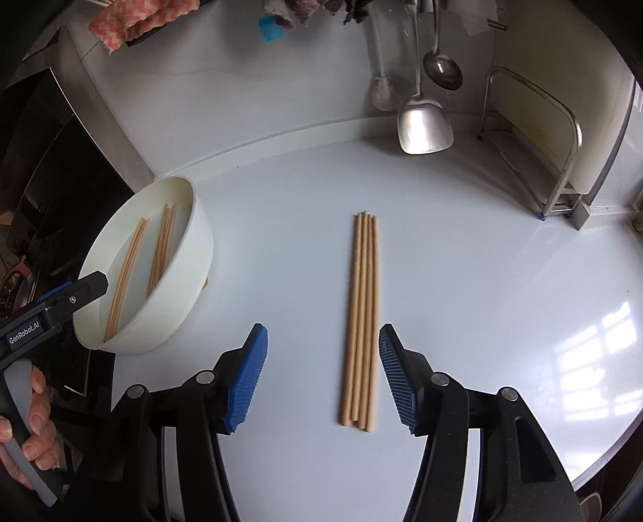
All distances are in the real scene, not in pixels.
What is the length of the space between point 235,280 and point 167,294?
9.0 cm

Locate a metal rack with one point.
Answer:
(563, 161)

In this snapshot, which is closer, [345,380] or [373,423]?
[373,423]

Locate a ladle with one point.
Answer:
(442,68)

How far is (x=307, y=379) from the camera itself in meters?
0.22

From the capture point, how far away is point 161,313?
223mm

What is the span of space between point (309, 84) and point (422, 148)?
8.17 inches

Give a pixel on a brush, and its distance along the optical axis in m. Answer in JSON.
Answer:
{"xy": [382, 92], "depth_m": 0.312}

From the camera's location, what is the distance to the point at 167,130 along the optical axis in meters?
0.34

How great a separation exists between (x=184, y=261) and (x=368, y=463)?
0.879ft

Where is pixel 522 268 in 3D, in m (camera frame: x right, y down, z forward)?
(0.236, -0.005, 0.221)

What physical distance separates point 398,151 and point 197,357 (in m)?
0.42

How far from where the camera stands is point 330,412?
0.644 ft

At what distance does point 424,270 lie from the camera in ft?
0.81

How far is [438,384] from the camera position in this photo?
0.07 metres

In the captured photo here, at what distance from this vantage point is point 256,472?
173 millimetres

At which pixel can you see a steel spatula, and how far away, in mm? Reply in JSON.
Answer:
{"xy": [422, 125], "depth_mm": 297}

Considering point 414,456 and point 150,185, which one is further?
point 150,185

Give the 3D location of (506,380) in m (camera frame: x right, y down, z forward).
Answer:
(0.177, 0.104, 0.171)

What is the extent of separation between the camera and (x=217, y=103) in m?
0.32

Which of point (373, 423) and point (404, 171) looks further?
point (404, 171)
